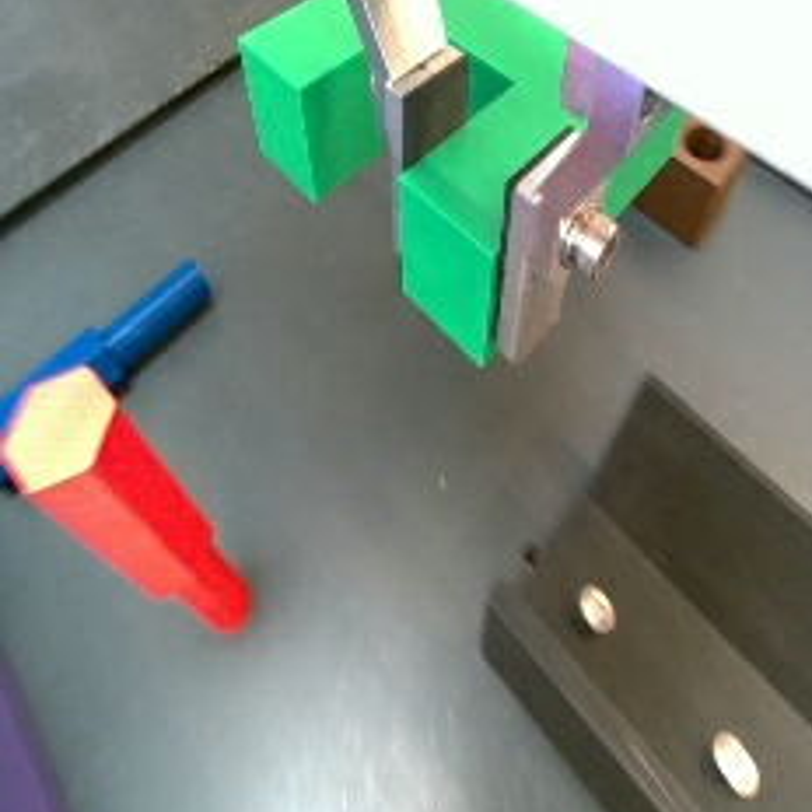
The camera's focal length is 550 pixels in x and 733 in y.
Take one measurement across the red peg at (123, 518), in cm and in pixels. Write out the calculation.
Real size: about 7.1 cm
Edge pixels: (28, 394), (192, 608)
Size in pixels = sqrt((192 - 28)^2 + (608 - 394)^2) = 270 px
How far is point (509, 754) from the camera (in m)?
0.174
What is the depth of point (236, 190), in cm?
28.1
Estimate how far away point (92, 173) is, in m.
0.290
